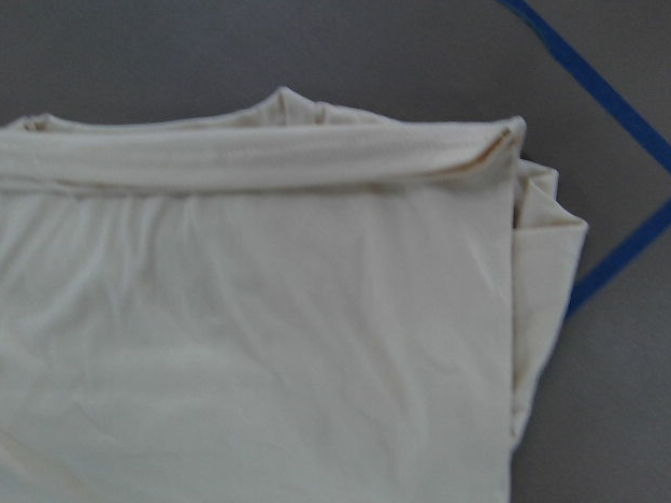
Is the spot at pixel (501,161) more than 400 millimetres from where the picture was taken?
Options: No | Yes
No

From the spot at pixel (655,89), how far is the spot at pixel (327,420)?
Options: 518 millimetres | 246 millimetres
246 millimetres

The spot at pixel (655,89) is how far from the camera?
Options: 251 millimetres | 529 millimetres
251 millimetres

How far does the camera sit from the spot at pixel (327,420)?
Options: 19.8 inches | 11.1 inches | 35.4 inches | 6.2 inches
11.1 inches

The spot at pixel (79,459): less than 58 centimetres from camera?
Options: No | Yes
Yes

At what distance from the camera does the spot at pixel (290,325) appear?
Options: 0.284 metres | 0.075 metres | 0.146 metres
0.284 metres

